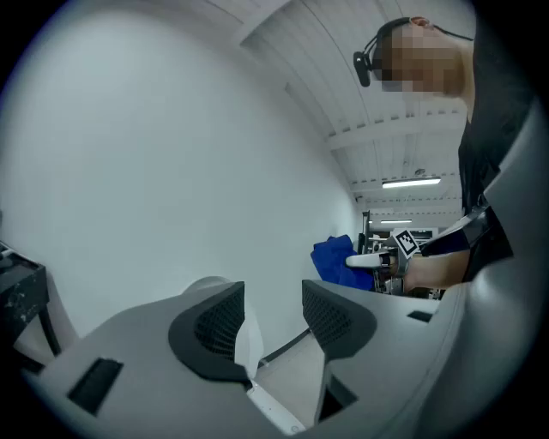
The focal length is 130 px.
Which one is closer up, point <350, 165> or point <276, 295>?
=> Point <276, 295>
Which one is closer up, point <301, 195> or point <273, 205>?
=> Point <273, 205>
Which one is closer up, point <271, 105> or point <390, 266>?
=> Point <390, 266>
